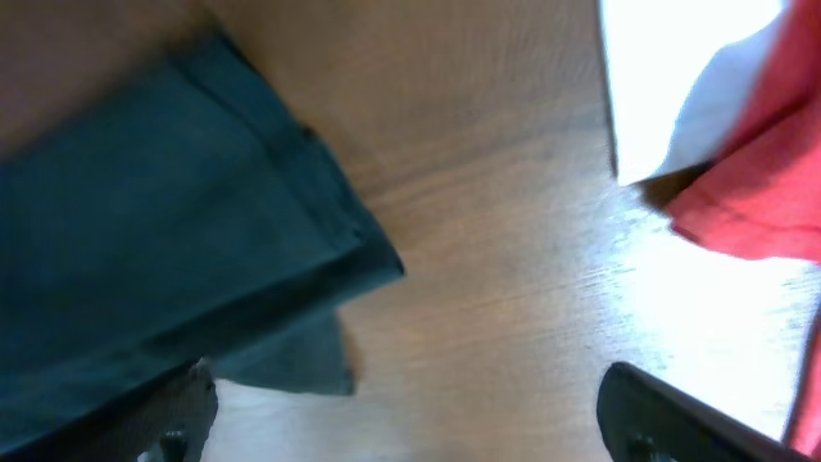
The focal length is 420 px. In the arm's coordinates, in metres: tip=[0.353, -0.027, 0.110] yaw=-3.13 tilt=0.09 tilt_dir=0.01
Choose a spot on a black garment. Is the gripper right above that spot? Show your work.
Black garment: at (193, 238)
Spot straight below the gripper: (430, 195)
Offset right in the image: about -0.130 m
Offset up in the image: about -0.028 m
Image right, in the arm's axes = (cos(yaw), sin(yaw)) = (cos(-3.13), sin(-3.13)) = (-1.000, -0.012)
Image up, in the arm's axes = (-sin(yaw), cos(yaw)) = (0.012, -1.000)
Move = offset right * image right + offset up * image up = -0.130 * (-1.000, -0.012) + (-0.028) * (0.012, -1.000) = (0.130, 0.030) m
Goal = tip + move = (0.353, -0.027) + (0.130, 0.030) = (0.483, 0.003) m
Distance to move = sqrt(0.130^2 + 0.030^2) = 0.133 m
Lined up (within 0.02 m)? 0.133 >= 0.02, so no
